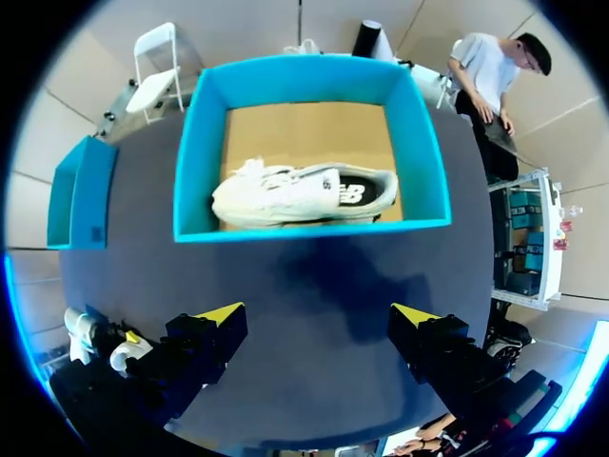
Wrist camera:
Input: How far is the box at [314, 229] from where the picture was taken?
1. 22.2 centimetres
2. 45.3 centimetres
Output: 1
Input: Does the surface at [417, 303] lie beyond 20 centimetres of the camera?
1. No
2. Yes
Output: 2
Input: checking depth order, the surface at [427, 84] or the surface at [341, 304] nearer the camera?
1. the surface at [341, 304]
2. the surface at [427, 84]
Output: 1
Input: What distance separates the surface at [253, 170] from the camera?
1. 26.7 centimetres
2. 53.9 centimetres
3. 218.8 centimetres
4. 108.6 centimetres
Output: 1
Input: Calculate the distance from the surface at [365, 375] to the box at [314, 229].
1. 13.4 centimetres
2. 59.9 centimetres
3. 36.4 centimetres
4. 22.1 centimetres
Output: 3
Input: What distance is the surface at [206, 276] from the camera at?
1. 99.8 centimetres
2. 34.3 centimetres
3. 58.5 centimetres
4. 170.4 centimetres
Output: 2
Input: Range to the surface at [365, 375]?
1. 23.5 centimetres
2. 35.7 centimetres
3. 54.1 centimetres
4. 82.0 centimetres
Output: 2
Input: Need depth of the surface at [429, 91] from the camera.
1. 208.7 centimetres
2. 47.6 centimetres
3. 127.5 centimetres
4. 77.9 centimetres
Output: 3
